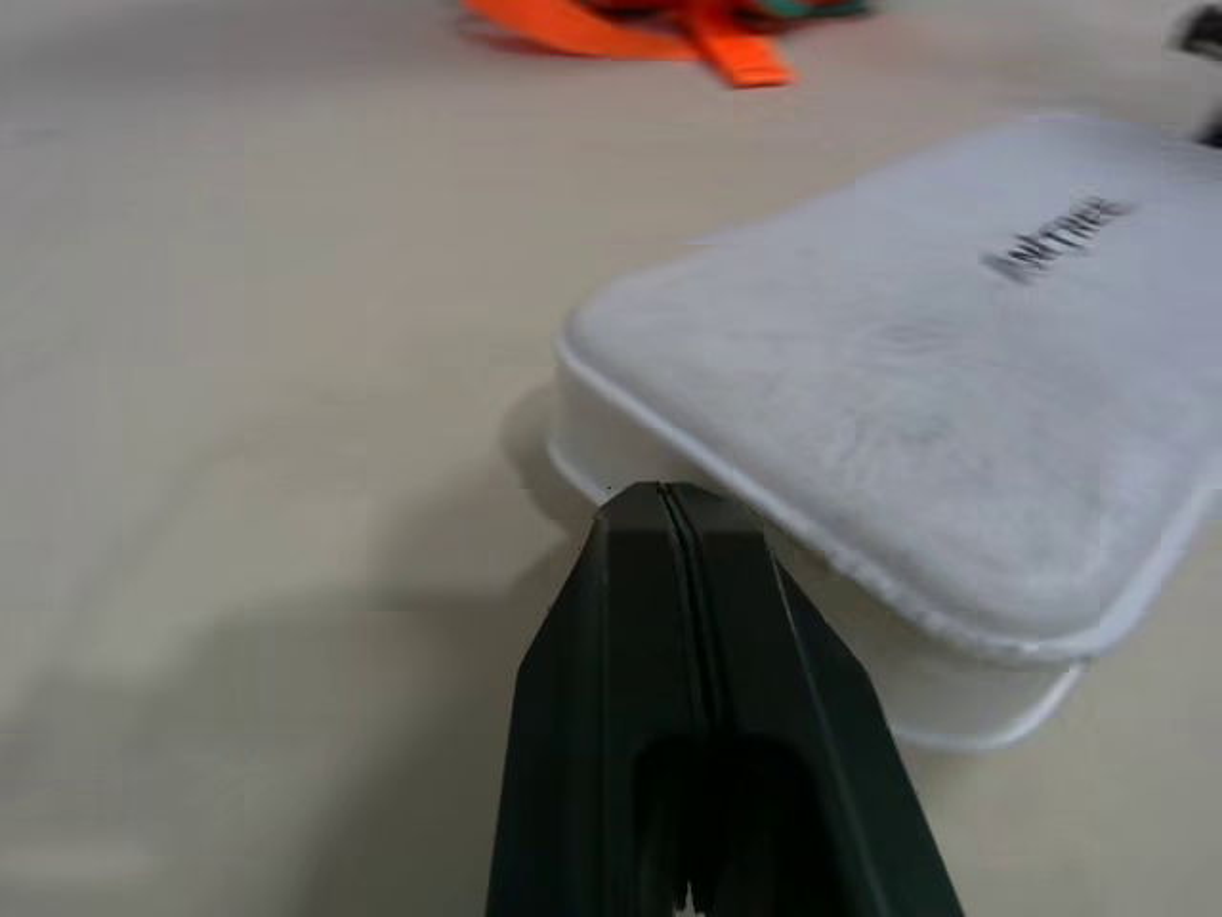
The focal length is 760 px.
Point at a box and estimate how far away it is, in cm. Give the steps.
Pixel: (898, 383)
Endpoints: (724, 234), (1195, 531)
Span in the image = √((1195 − 724)² + (531 − 234)²) = 557 px
True span ≈ 8.3 cm
Distance from the camera = focal length × true span / span in the image = 760 × 8.3 / 557 = 11.3 cm
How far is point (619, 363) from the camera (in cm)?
10.7
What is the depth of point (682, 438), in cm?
9.9
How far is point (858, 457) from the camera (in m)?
0.093
